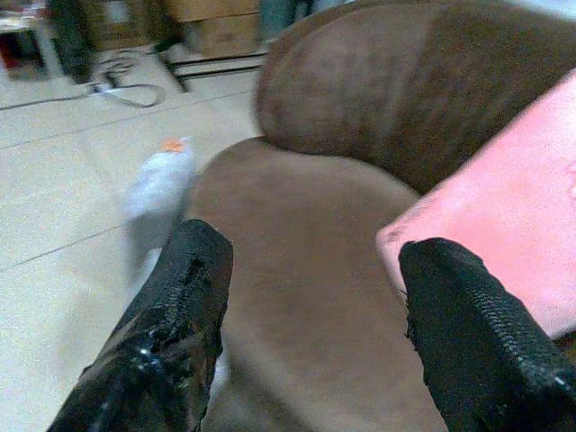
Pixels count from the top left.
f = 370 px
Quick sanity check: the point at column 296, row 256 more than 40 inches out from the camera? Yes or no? No.
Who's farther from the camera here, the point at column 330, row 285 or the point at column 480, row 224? The point at column 330, row 285.
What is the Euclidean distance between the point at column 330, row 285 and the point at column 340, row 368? Approx. 4.9 inches.
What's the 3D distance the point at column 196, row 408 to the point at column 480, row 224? Approx. 18.8 inches.
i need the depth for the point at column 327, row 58 Approx. 29.1 inches.
